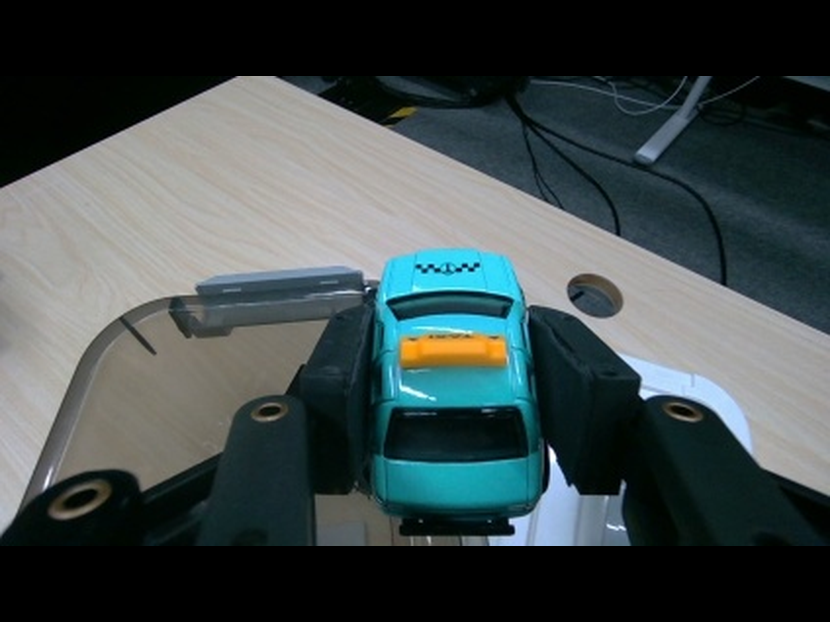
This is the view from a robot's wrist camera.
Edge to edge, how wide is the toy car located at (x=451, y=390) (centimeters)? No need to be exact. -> 3
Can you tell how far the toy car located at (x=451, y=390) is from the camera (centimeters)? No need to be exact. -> 8
